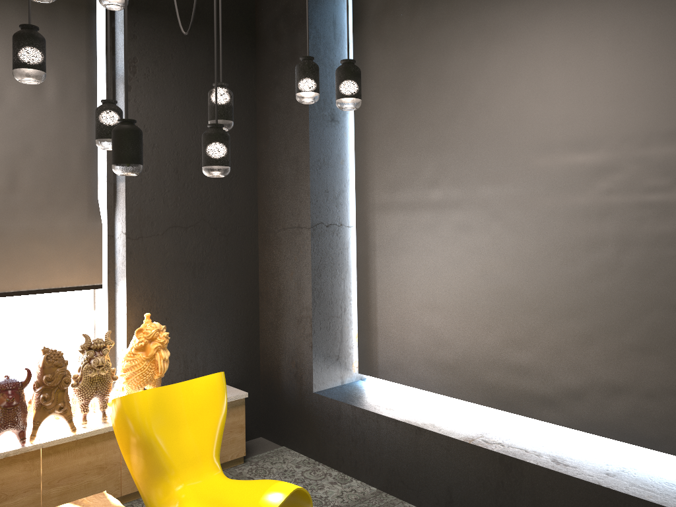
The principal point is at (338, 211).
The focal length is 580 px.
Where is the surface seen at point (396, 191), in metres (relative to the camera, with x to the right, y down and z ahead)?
(0.43, -0.14, 4.25)

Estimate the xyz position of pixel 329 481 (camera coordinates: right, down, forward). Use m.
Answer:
(-0.06, 1.82, 3.92)

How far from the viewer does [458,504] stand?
3320 mm

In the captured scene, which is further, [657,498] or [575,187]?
[575,187]

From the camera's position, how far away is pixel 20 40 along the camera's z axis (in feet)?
7.71

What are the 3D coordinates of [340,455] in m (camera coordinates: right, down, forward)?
(0.02, 1.70, 4.06)

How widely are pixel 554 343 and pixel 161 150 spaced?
2.95 m

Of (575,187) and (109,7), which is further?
(109,7)

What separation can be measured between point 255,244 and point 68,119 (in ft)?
5.48

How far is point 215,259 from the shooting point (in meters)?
4.54

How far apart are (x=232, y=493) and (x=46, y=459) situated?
118 centimetres

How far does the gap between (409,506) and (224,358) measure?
1788 millimetres

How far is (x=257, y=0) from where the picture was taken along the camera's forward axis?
4.83 meters

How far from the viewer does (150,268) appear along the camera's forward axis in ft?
13.7

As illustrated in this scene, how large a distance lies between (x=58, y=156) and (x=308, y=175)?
1733 millimetres

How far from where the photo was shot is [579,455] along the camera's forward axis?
10.1 feet

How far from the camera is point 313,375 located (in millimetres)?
4295

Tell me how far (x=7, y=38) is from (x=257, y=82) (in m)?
1.81

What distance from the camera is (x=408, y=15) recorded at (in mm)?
4165

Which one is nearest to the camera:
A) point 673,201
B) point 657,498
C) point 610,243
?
point 657,498

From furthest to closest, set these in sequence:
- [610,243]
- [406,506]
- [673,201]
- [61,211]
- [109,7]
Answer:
[109,7] → [61,211] → [406,506] → [610,243] → [673,201]

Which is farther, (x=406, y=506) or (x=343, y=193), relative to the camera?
(x=343, y=193)

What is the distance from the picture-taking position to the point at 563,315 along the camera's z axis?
10.8 feet
